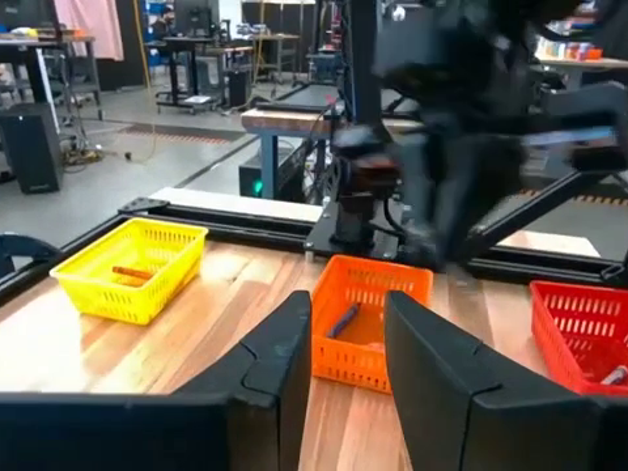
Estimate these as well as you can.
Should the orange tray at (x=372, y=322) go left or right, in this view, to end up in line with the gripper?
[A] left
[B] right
[A] left
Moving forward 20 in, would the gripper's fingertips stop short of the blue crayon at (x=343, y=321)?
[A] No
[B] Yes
[A] No
